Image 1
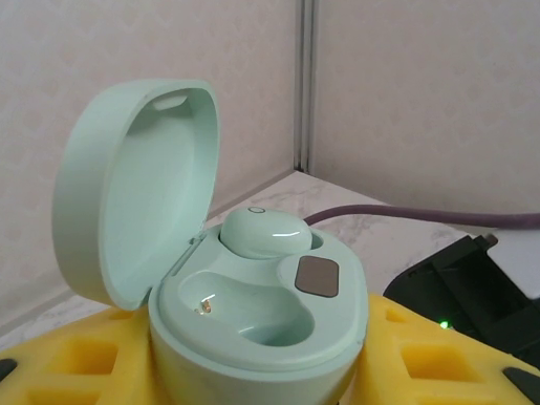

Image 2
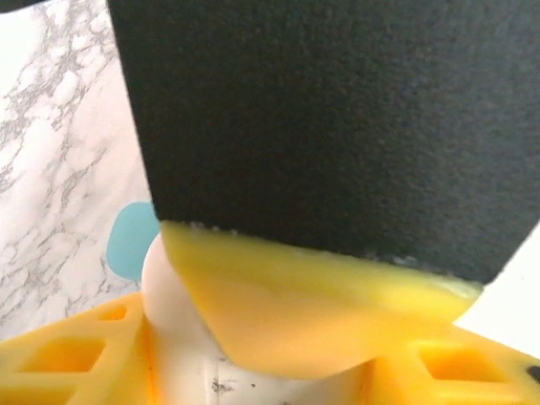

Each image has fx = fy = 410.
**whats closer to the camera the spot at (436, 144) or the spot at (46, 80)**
spot at (436, 144)

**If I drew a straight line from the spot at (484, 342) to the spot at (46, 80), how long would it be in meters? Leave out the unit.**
0.45

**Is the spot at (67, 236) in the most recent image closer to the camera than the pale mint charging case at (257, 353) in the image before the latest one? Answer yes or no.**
No.

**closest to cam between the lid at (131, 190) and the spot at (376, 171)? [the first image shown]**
lid at (131, 190)

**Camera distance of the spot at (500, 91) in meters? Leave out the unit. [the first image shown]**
0.68

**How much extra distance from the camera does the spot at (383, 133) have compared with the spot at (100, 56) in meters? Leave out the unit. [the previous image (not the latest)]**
0.31

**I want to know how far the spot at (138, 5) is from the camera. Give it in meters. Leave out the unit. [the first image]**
0.56

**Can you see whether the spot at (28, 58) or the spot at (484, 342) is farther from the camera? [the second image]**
spot at (28, 58)

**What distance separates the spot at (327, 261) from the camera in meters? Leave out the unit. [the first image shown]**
0.09

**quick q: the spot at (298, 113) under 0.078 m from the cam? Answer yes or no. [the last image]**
Yes.

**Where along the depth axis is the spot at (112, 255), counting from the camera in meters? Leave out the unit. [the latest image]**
0.32

